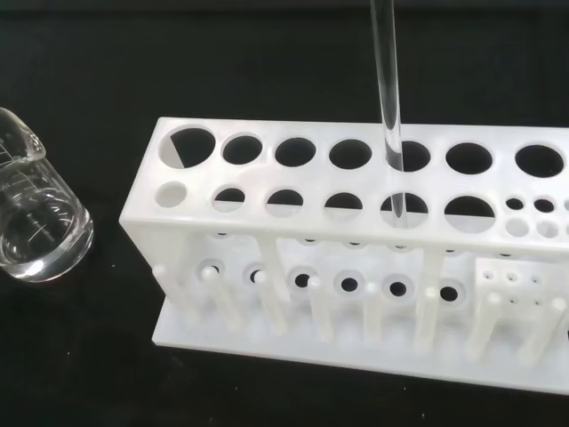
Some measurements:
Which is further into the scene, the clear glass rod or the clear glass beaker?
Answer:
the clear glass beaker
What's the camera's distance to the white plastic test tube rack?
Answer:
~34.7 centimeters
